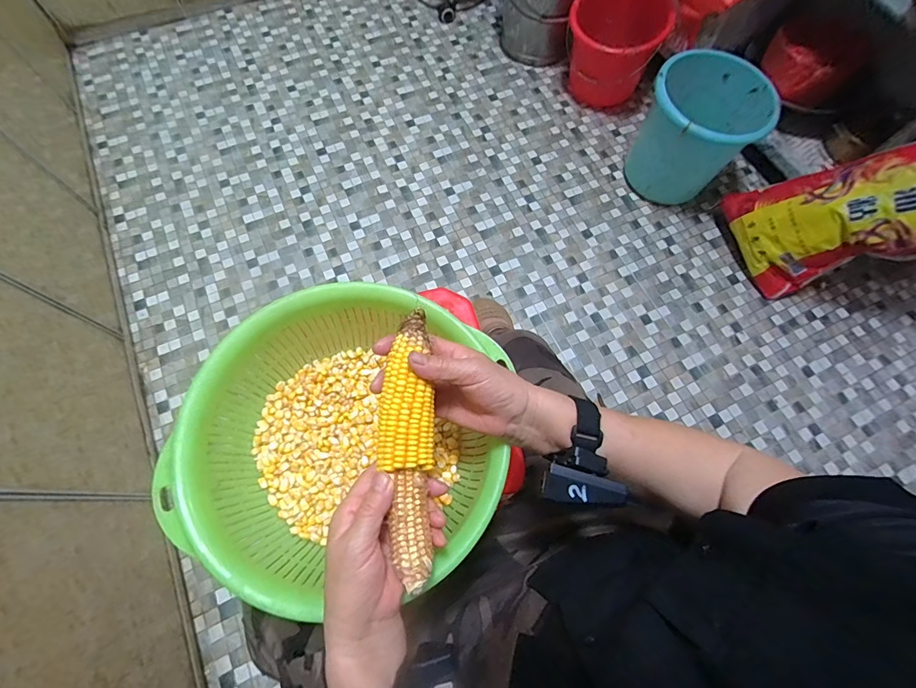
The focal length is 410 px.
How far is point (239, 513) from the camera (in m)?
0.388
